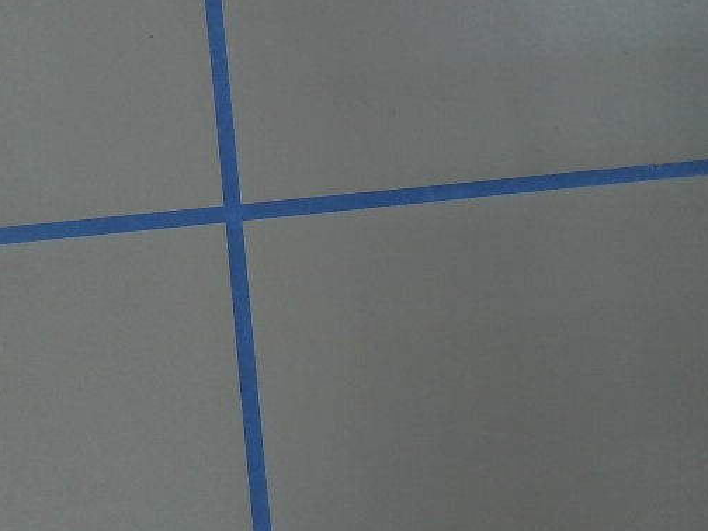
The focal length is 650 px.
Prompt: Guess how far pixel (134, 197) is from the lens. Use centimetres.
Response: 38.3 centimetres from the camera.

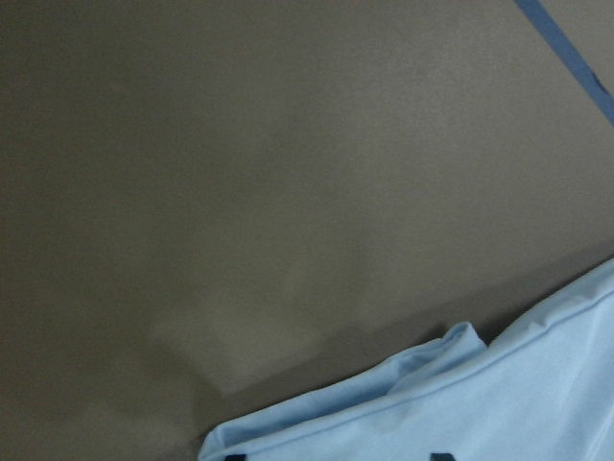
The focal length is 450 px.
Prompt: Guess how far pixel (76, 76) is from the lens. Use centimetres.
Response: 13.0 centimetres from the camera.

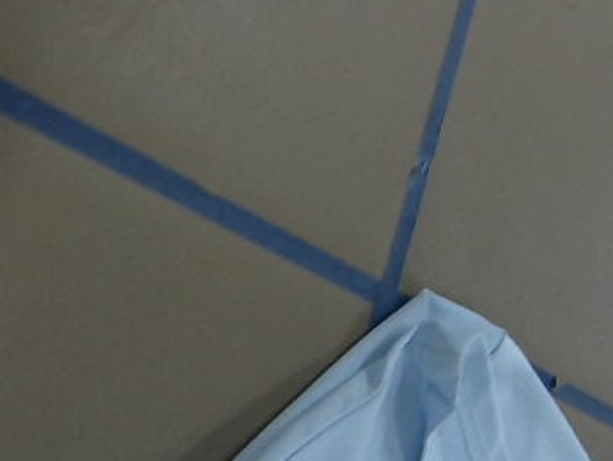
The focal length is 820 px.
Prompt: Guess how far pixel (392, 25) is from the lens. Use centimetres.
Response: 34.0 centimetres from the camera.

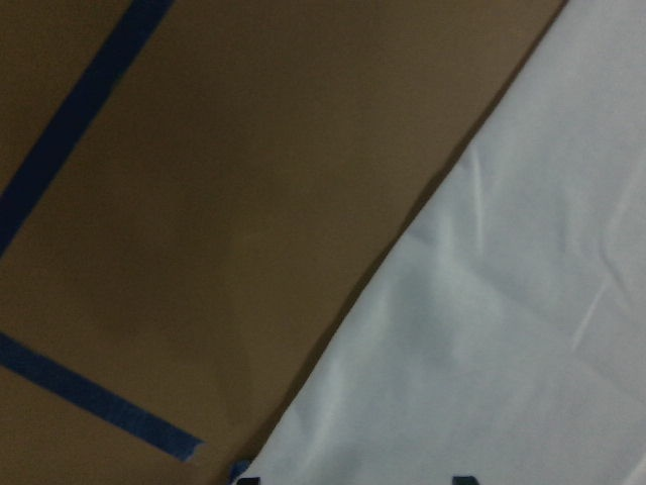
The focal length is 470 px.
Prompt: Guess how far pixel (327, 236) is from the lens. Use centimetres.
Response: 19.2 centimetres from the camera.

